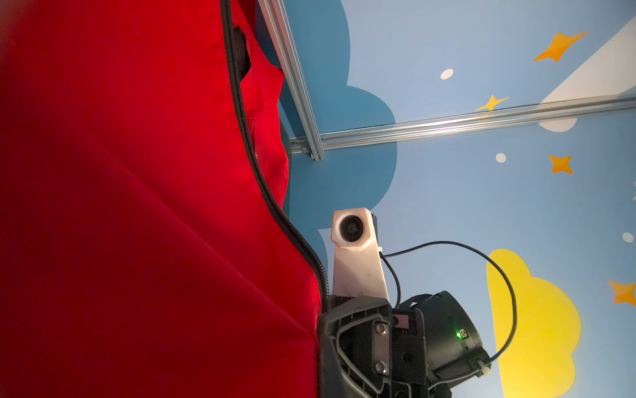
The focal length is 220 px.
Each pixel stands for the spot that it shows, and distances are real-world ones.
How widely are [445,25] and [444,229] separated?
1.327 feet

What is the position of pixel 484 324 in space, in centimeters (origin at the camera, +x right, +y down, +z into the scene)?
(40.5, 23.5, 52.2)

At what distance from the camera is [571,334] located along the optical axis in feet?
1.581

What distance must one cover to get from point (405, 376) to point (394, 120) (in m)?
0.611

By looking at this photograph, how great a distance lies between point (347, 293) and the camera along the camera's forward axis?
0.183 metres

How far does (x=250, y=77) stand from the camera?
316 mm

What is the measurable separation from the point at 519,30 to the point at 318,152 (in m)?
0.462

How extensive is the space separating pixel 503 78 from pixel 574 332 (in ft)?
1.762

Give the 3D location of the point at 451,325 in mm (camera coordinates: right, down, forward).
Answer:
(125, 91, 200)

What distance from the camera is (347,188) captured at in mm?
655

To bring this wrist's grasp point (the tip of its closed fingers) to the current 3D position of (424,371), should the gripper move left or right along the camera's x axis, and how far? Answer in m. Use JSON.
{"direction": "right", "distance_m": 0.075}

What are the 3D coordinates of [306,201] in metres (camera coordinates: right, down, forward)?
(-0.021, -0.042, 0.679)

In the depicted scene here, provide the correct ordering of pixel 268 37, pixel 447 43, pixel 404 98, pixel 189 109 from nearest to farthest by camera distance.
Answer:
pixel 189 109
pixel 268 37
pixel 447 43
pixel 404 98

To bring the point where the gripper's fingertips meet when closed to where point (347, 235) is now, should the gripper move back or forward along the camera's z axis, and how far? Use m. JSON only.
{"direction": "forward", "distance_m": 0.092}

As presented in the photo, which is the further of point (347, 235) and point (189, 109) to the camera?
point (347, 235)

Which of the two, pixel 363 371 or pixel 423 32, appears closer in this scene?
pixel 363 371

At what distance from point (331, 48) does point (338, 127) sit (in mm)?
233

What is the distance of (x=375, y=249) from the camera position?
0.178m

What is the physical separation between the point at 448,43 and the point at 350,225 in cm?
44.8

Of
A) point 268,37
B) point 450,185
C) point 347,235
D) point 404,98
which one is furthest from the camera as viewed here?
point 450,185

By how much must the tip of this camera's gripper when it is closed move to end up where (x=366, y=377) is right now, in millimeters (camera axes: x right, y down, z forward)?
(33, 39, 40)

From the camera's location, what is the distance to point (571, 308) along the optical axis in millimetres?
489

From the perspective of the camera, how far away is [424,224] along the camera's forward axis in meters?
0.588

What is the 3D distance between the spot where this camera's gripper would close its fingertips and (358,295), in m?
0.091

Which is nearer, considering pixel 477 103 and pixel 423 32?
pixel 423 32

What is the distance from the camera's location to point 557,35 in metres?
0.400

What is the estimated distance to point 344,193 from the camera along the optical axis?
0.656m
